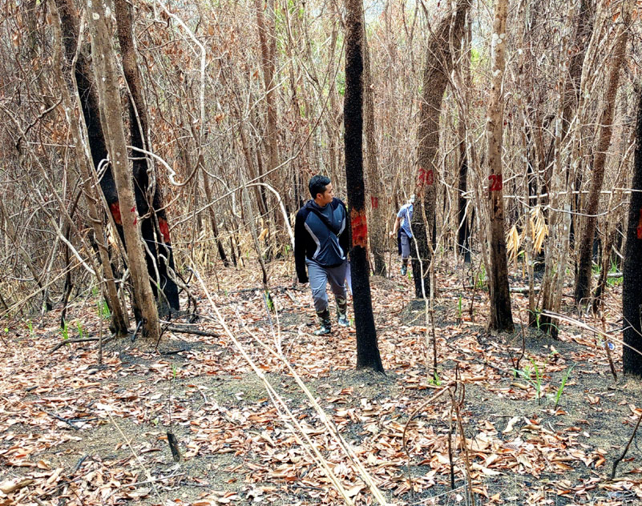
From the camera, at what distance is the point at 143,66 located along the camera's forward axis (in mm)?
11334

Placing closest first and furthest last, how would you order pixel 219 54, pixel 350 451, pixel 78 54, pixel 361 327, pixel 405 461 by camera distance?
1. pixel 350 451
2. pixel 405 461
3. pixel 361 327
4. pixel 78 54
5. pixel 219 54

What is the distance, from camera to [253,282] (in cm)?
1132

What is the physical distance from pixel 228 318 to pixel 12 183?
5.80 m

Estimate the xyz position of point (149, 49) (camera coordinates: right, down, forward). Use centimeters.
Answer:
(-269, -320, 849)

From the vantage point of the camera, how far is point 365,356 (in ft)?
18.7

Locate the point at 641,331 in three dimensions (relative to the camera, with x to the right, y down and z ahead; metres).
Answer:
(3.02, 0.74, 4.94)

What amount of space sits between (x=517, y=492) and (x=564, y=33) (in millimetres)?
6852

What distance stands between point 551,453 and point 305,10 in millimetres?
10064

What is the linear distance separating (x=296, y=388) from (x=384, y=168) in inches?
324

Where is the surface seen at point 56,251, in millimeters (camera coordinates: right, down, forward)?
(-4573, -19, 9383)

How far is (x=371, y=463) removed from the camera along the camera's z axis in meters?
4.33

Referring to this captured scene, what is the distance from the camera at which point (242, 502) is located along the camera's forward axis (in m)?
3.91

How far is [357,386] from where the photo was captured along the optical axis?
5554 millimetres

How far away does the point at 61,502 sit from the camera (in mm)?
3839

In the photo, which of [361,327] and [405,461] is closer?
[405,461]

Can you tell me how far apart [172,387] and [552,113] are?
7.87 meters

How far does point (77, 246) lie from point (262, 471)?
7895 mm

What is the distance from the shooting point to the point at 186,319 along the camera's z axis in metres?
8.05

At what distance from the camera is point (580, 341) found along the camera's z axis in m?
6.93

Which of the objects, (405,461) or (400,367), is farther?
(400,367)

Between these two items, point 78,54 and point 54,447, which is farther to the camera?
point 78,54

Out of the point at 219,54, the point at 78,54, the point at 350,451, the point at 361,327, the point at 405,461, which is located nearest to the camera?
the point at 350,451
